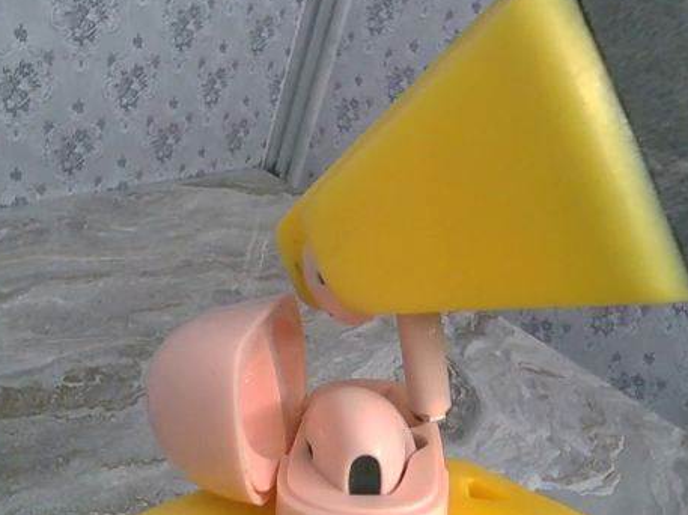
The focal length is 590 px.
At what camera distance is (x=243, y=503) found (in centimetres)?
6.5

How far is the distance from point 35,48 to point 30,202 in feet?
0.453

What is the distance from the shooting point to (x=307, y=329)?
0.510m

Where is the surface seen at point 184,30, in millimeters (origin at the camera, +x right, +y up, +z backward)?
(-164, 232, -612)

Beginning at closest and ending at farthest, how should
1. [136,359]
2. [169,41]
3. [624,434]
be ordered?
[136,359]
[624,434]
[169,41]

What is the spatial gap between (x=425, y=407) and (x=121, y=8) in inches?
22.59

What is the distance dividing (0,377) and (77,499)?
0.104 metres

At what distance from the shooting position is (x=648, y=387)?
64.1 cm

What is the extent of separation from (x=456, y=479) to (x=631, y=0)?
5.2cm

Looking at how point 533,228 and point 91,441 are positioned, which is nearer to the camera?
point 533,228

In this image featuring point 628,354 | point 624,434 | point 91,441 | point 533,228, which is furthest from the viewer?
point 628,354

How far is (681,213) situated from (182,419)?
5.0 cm

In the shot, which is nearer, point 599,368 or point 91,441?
point 91,441

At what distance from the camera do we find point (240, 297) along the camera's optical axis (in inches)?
20.36

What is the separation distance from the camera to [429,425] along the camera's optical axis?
0.224 ft

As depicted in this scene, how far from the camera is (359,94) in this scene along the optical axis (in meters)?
0.765

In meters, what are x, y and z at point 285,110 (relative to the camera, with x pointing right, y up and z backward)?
(-0.079, 0.197, -0.803)

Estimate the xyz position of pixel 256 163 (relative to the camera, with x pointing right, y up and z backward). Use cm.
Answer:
(-12.1, 12.9, -82.1)

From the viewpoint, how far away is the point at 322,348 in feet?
1.619

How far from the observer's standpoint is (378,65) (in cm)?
74.0

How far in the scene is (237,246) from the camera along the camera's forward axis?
0.590 metres

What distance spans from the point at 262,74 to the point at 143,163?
19.4 centimetres

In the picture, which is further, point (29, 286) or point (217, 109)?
point (217, 109)
